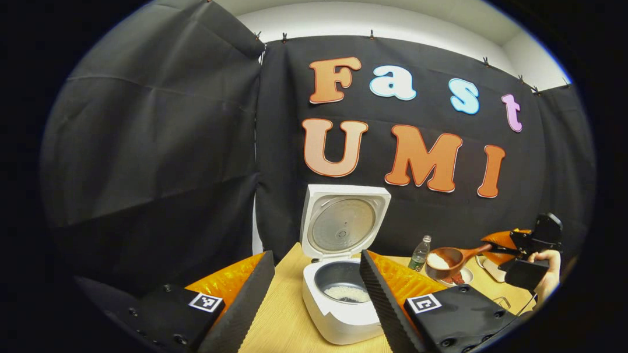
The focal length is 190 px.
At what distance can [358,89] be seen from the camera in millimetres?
795

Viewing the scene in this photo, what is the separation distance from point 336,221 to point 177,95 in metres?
0.713

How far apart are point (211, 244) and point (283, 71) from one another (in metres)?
1.103

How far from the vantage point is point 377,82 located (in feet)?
2.462

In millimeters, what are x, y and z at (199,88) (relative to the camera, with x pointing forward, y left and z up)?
(556, 453, 397)

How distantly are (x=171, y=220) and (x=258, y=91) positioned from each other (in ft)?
2.944

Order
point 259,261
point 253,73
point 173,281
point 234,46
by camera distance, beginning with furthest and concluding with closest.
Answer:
point 253,73, point 234,46, point 173,281, point 259,261

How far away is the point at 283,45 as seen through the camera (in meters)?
0.887

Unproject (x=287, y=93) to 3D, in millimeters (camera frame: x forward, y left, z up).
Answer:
(940, 149, 527)

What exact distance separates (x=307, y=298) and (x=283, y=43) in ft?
4.675

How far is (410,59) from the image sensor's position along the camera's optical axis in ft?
2.189

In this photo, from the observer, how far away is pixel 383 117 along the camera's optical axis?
770 mm

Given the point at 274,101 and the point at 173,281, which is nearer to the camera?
the point at 173,281

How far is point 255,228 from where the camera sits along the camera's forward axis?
1077mm

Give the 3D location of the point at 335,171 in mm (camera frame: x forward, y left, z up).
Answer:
(881, -103, 27)

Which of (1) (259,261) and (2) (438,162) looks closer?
(1) (259,261)

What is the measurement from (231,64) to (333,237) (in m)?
0.977

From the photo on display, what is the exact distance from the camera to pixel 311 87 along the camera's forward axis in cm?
86.6

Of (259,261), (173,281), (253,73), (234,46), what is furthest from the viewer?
(253,73)

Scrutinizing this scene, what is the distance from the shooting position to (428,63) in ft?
2.097

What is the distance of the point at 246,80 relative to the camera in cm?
85.3

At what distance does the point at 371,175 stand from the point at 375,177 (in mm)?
23

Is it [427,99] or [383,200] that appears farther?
[427,99]
